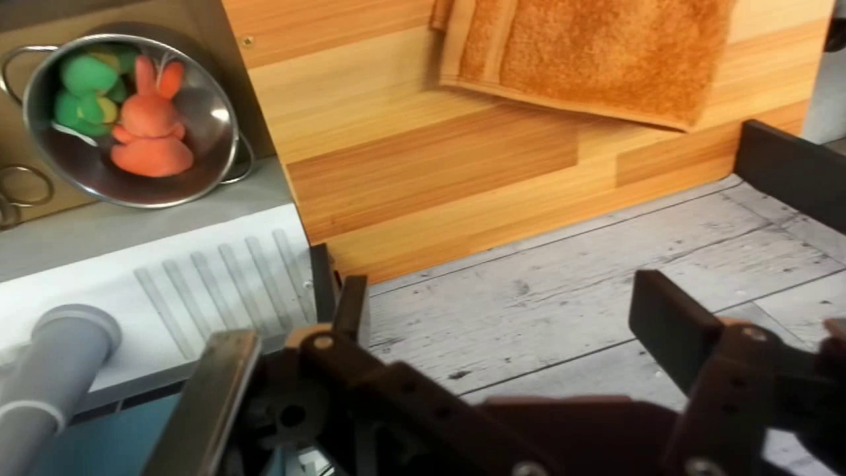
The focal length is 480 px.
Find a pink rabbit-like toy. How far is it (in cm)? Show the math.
Location: (151, 142)
Endpoints: (151, 177), (158, 78)
Span in the image = sqrt((158 - 151)^2 + (177 - 78)^2) = 99 px
Real span ≈ 6.8 cm
Distance = focal length * real span / span in the image = 480 * 6.8 / 99 = 33.0 cm
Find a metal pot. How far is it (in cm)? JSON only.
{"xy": [208, 149], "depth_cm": 34.9}
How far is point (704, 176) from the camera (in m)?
0.39
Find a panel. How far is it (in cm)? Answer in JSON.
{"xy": [529, 331], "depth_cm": 29.8}
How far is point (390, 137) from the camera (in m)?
0.31
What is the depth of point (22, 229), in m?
0.36
